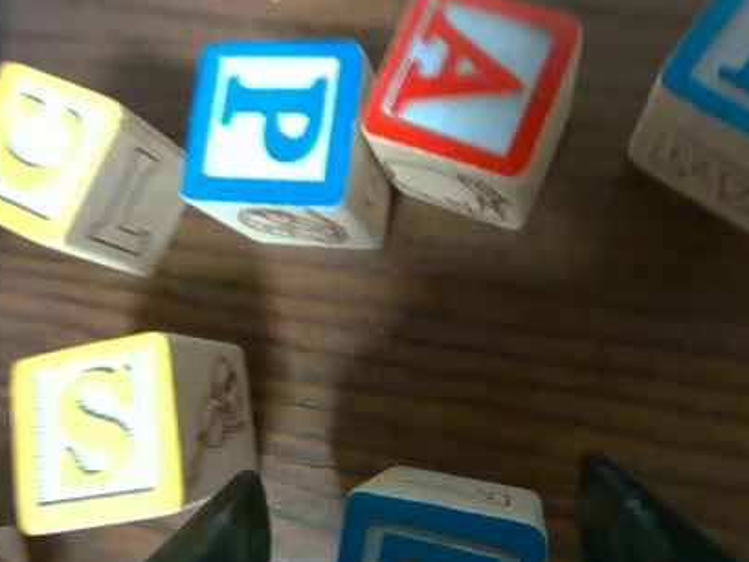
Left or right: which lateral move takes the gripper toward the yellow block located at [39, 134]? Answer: left
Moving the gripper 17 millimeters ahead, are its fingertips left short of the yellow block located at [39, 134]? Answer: yep
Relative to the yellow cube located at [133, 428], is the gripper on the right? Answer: yep
